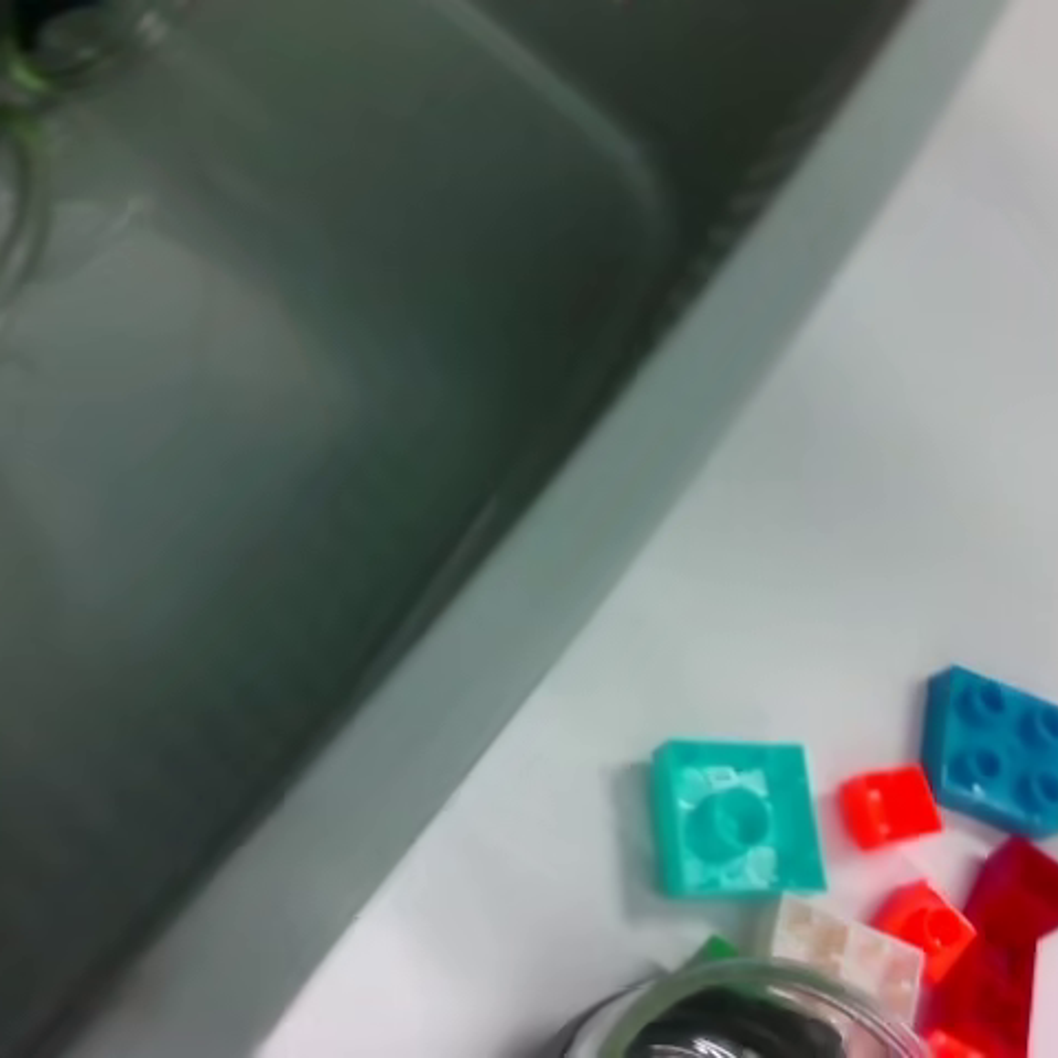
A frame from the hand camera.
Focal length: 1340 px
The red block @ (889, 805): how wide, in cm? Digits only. 1.9
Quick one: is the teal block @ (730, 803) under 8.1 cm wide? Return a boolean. True
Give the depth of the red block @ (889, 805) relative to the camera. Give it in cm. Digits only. 28.5
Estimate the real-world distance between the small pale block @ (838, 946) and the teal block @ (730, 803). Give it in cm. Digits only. 3.4
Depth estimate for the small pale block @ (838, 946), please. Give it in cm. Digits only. 27.0
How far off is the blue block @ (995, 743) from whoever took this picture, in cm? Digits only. 30.1
